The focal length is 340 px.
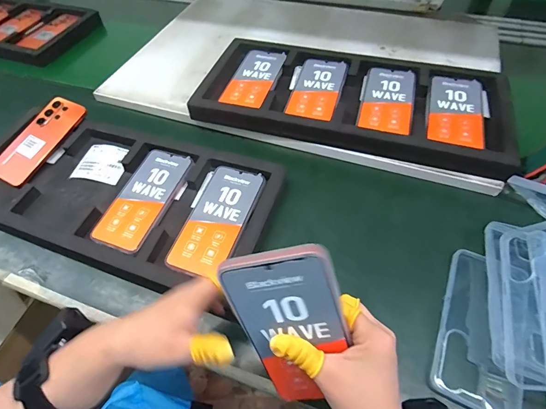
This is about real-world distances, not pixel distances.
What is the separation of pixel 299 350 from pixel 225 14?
77.8 centimetres

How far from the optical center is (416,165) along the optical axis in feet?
1.675

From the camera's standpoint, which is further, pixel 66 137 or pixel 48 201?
pixel 66 137

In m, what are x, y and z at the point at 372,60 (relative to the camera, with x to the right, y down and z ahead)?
(0.176, -0.257, 0.621)

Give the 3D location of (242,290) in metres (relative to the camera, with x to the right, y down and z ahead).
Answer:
(-0.022, 0.063, 0.247)

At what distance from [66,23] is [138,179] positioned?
58.7 cm

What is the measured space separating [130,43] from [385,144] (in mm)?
761

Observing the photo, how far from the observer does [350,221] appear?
47.8 centimetres

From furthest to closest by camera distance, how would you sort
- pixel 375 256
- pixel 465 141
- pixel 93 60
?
pixel 93 60 → pixel 465 141 → pixel 375 256

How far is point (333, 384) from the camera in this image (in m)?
0.254

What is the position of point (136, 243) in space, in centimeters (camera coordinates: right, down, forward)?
(-18.1, 5.2, 43.8)

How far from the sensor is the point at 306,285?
23.8 cm

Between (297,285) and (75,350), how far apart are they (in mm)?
213

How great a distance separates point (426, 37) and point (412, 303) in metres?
0.565

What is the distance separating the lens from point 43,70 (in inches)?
29.40

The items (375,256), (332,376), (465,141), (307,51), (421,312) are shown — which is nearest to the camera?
(332,376)

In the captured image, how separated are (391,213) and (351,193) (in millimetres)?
61

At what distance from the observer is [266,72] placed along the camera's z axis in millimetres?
617

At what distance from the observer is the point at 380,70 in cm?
60.6

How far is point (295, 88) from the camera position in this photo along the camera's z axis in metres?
0.588

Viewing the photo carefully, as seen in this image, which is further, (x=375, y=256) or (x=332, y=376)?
(x=375, y=256)

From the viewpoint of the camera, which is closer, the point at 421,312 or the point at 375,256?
the point at 421,312

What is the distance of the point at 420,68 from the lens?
0.606 meters
